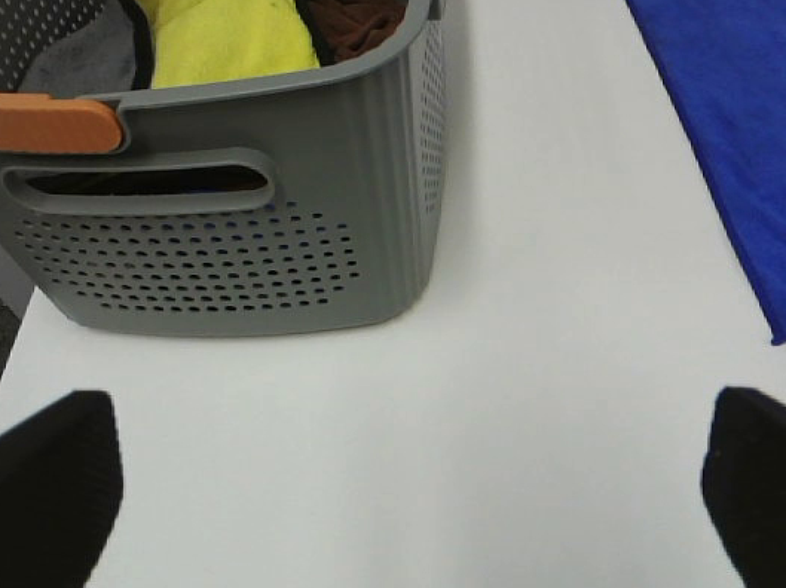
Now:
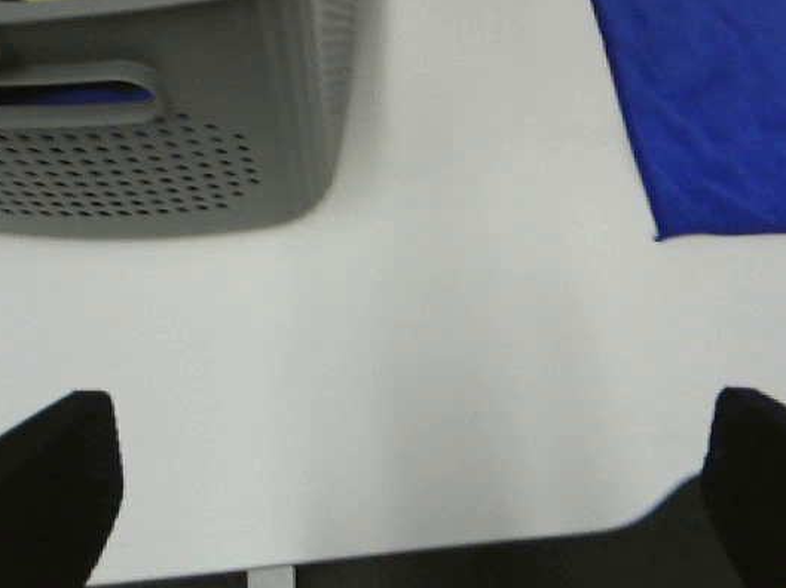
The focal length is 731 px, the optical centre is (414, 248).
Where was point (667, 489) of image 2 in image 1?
out of view
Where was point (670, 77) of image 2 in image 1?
[768, 180]
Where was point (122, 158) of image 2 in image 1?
[234, 248]
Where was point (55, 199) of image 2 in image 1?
[168, 293]
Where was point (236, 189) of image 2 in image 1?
[338, 283]
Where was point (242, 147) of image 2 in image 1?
[345, 238]
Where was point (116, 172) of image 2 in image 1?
[228, 264]
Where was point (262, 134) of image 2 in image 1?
[363, 222]
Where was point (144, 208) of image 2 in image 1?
[251, 303]
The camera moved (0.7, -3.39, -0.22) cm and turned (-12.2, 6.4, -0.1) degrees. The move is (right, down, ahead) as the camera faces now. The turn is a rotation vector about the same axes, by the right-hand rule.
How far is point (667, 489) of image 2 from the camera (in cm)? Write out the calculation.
In image 1: out of view, so can't triangulate
Estimated depth ≈ 36.3 cm
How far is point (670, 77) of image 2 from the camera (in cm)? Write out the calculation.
In image 1: (768, 180)
Lens distortion: small
Corrected for the turn = (768, 180) rotated by (12.2, -6.4, 0.1) degrees = (685, 25)
Shift in y = 25 - 77 = -52 px
Pixels from centre = 25 - 248 = -223 px
Depth = (focal length × move down - pixels from centre × move ahead) / shift = (731 × (-3.39) - (-223) × (-0.22)) / (-52) = (-2478.09 - 49.06) / (-52) = -2527.15 / (-52) = 48.6 cm
